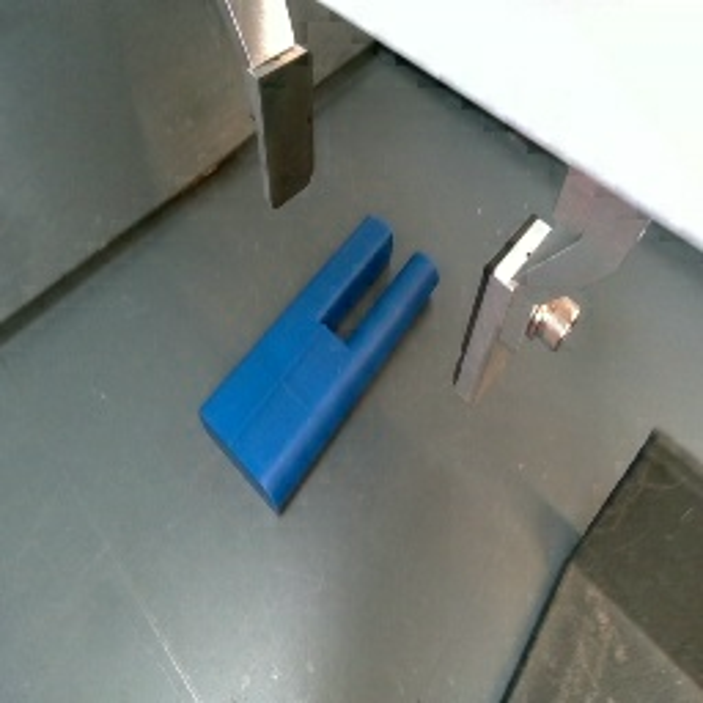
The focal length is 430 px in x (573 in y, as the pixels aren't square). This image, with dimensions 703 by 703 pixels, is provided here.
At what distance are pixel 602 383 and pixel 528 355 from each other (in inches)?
1.19

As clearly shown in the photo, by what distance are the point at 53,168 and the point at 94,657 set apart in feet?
0.485

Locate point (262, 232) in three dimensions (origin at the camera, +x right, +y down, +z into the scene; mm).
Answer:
(-40, -45, 211)

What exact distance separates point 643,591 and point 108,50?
0.258 metres

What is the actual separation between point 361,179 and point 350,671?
17.2 cm

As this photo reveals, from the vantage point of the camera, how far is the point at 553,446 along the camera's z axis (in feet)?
0.535

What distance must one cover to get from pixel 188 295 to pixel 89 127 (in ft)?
0.230

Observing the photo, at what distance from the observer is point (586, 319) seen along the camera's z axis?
189 millimetres

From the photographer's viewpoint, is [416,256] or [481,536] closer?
[481,536]

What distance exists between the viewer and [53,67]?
0.593 ft

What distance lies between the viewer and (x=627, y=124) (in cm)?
6.1

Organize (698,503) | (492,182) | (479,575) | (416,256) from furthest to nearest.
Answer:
(492,182) → (416,256) → (479,575) → (698,503)

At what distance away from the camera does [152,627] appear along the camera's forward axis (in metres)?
0.136

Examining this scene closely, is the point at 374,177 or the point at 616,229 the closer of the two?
the point at 616,229

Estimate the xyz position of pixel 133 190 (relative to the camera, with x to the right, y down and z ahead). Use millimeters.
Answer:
(-99, -58, 200)

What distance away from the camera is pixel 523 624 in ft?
0.448

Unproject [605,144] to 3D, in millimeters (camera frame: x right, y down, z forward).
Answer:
(39, -24, 64)

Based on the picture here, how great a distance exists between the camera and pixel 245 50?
0.466 feet

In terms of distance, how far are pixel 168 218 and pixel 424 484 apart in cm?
15.7

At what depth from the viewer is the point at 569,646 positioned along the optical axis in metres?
0.128

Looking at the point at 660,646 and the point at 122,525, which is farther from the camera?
the point at 122,525

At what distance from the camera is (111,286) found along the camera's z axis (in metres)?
0.196

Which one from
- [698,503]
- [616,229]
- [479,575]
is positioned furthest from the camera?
[479,575]
